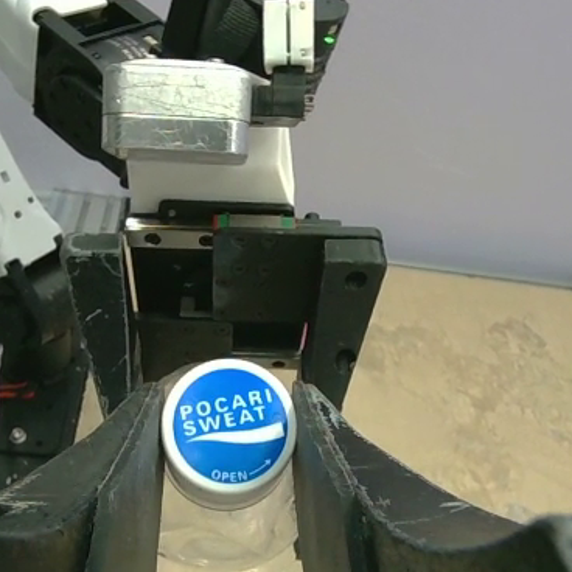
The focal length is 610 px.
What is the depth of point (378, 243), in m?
0.214
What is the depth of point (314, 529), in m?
0.108
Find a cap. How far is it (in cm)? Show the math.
Pixel: (229, 418)
Edge pixels: (228, 359), (228, 509)
Span in pixels = 509 - 359 = 150 px
Physical span ~ 3.1 cm
Depth = focal length * physical span / span in pixels = 610 * 3.1 / 150 = 12.6 cm
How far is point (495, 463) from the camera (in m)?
0.612
